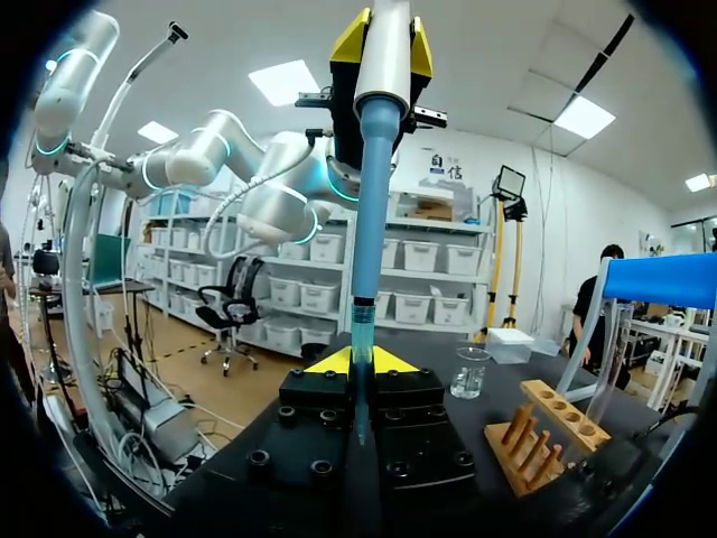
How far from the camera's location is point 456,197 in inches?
89.52

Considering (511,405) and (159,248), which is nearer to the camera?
(511,405)

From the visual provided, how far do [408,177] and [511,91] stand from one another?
1456 millimetres

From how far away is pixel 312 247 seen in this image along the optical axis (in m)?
1.987

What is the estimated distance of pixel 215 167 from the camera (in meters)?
0.420

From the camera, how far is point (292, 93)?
1.862m

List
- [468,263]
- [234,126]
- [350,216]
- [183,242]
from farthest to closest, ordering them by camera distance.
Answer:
[183,242] → [350,216] → [468,263] → [234,126]

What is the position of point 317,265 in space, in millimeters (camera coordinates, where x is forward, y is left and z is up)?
(1950, 379, -25)

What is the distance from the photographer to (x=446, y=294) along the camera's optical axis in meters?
2.150

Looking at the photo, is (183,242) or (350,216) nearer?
(350,216)

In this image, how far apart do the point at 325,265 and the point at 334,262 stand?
77 mm

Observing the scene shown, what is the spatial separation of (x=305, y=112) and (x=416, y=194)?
1640 mm

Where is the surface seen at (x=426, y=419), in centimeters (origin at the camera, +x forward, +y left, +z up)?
(6.9, -2.3, -5.7)

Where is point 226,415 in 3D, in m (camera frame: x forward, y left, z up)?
(1.021, 0.817, -0.920)

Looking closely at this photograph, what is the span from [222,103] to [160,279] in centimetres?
250.6

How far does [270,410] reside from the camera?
0.269 meters

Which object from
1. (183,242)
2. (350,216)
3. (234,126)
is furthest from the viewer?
(183,242)

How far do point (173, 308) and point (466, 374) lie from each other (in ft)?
11.063

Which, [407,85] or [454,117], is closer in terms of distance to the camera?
[407,85]

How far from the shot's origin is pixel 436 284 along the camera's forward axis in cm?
216.0

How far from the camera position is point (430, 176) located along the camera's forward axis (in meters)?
2.332

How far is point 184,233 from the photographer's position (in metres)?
2.299

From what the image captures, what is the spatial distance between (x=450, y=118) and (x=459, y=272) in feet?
5.521
